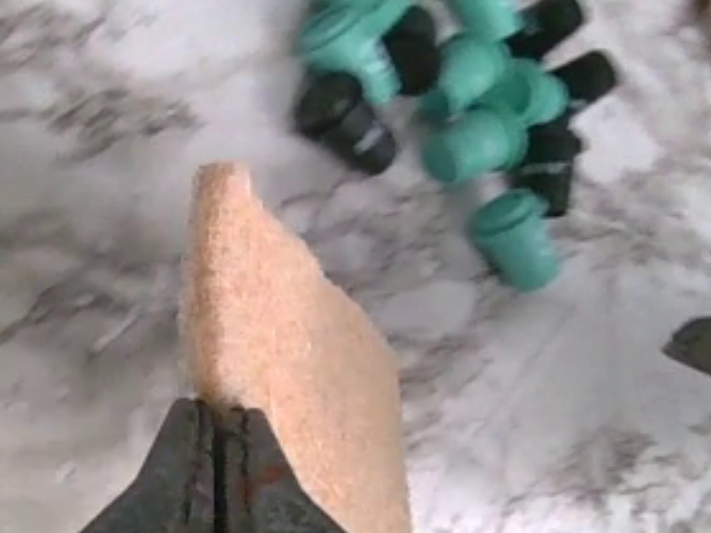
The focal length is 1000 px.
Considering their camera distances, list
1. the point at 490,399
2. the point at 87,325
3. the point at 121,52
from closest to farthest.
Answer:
1. the point at 87,325
2. the point at 121,52
3. the point at 490,399

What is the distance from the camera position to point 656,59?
69.7 cm

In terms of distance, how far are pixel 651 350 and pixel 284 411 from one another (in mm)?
447

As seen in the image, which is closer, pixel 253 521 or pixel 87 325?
pixel 253 521

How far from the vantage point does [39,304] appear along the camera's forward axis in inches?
12.99

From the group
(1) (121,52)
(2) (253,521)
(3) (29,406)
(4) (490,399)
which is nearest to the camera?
(2) (253,521)

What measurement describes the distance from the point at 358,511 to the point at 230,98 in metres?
0.251

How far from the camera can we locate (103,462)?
0.328 m

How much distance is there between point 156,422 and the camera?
1.140 feet

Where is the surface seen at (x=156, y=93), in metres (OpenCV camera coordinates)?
(-0.080, -0.069, 0.394)

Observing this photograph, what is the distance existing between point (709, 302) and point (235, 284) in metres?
0.542

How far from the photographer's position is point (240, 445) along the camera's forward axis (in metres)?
0.122

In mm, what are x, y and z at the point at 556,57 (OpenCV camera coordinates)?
(117, -123, 611)

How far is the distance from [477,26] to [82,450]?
325 millimetres

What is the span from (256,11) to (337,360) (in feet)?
0.912

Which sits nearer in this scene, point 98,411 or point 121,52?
point 98,411

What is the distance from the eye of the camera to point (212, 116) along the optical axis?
0.411 meters

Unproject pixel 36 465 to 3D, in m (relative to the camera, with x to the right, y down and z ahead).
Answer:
(-0.103, 0.064, 0.311)

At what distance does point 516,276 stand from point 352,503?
0.304 meters

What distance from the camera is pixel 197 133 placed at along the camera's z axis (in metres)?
0.401

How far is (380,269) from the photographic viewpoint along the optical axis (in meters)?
0.452

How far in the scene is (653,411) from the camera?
1.851 feet

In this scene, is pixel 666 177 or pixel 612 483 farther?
pixel 666 177
